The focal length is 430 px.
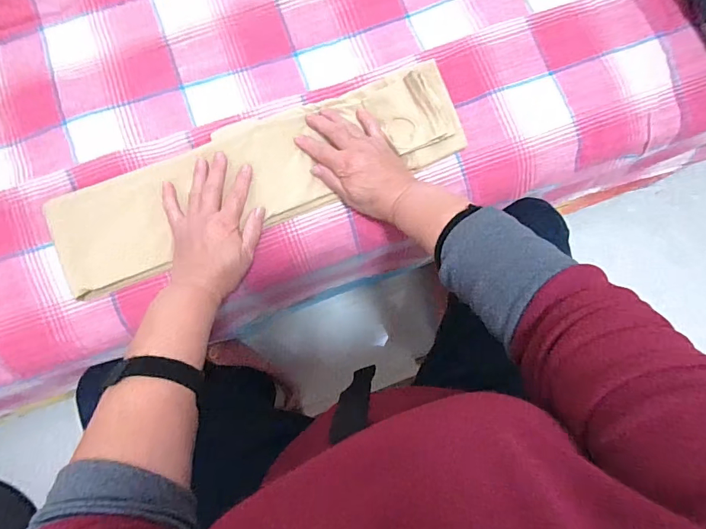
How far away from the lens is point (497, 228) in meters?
0.366

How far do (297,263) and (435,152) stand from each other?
0.207m

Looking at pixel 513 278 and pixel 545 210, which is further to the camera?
pixel 545 210

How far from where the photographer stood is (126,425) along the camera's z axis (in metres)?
0.315

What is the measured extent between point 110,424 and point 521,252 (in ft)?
1.108

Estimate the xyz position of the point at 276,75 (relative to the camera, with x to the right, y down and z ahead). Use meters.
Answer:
(-0.093, -0.232, 0.524)

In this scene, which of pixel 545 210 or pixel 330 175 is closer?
pixel 330 175

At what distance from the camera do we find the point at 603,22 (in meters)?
0.543

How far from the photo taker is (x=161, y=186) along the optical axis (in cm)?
48.2

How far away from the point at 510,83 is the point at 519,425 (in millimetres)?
432

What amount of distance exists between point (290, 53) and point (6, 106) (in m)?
0.344

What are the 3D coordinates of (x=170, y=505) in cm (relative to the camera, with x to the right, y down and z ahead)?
(-12.7, 16.7, 29.7)

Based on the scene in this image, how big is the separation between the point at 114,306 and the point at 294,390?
0.532m

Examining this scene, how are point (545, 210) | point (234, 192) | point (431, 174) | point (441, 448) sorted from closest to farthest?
1. point (441, 448)
2. point (234, 192)
3. point (431, 174)
4. point (545, 210)

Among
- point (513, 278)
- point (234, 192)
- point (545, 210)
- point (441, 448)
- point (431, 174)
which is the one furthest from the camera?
point (545, 210)

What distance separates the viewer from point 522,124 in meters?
0.511

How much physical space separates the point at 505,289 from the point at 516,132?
25.8cm

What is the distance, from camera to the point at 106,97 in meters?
0.513

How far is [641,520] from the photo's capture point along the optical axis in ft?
0.527

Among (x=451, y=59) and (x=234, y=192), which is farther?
(x=451, y=59)

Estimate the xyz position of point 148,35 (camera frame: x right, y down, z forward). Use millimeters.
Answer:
(-252, -283, 528)

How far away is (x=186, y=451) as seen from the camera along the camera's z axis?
348mm

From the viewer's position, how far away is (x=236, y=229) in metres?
0.460
